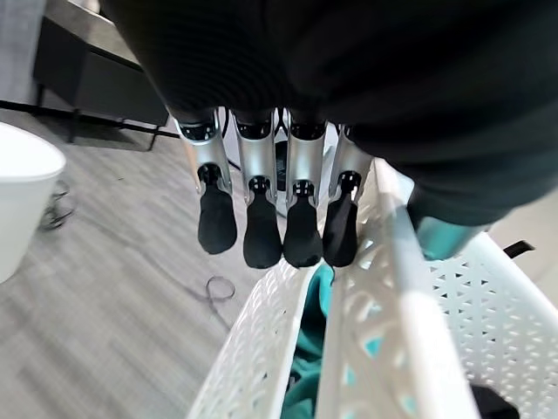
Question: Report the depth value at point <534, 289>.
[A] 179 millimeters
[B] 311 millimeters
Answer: [A]

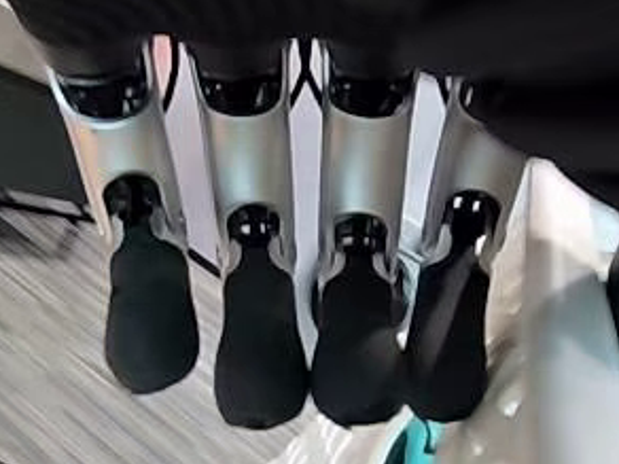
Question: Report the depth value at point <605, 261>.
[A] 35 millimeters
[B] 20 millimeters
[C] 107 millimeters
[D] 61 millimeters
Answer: [C]

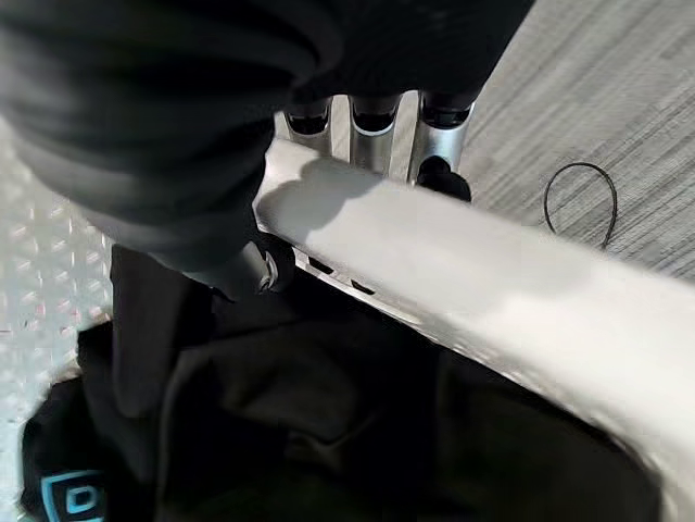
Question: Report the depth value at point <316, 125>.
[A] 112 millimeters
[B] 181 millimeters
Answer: [A]

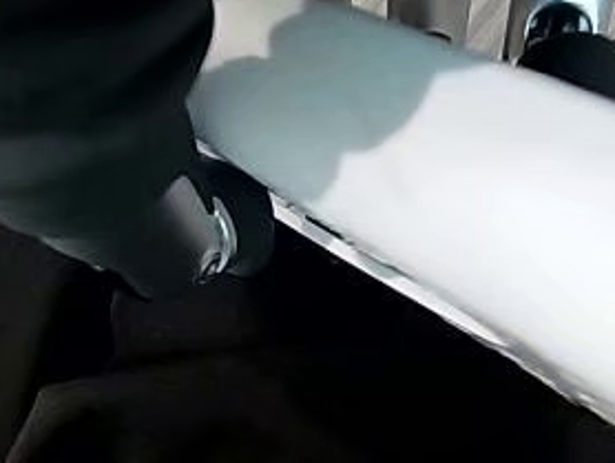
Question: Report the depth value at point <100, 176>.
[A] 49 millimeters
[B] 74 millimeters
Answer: [B]

